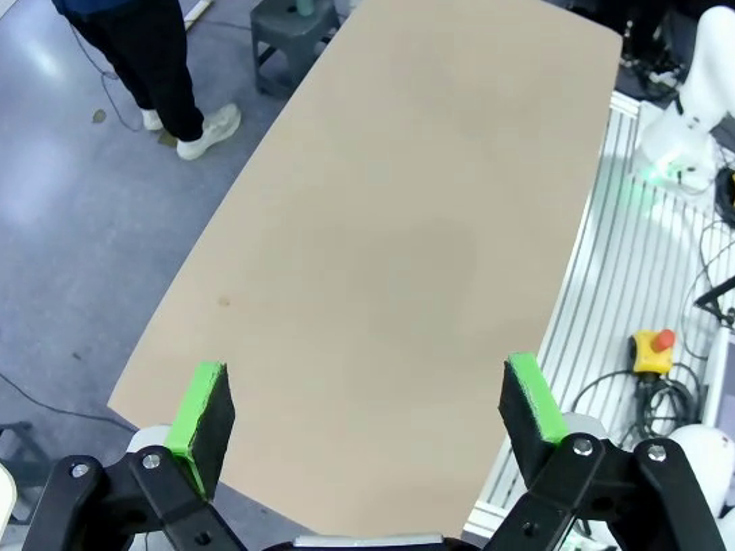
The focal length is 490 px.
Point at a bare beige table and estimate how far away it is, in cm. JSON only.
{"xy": [408, 200], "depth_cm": 84.6}
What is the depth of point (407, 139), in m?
0.893
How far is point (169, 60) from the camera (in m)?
1.379
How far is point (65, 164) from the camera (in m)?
1.947
